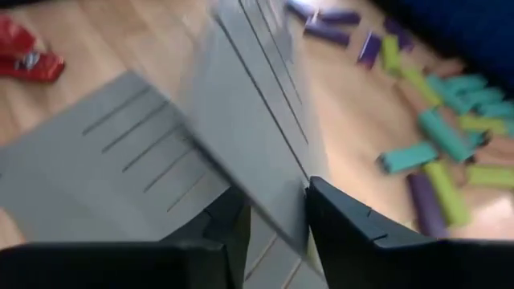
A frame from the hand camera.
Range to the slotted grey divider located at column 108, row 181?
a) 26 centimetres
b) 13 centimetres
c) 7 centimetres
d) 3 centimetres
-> a
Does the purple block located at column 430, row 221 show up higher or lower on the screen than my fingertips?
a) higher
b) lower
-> b
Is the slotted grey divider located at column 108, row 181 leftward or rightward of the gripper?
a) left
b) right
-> a
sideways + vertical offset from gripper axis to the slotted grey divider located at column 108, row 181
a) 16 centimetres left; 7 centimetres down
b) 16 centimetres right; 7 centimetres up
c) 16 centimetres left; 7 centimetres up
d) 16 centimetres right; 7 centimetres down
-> a
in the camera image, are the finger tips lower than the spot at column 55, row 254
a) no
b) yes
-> a
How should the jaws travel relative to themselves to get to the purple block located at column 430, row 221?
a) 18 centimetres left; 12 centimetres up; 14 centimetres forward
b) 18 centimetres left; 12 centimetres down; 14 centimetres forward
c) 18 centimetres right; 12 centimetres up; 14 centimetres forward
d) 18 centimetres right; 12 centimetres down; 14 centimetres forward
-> d
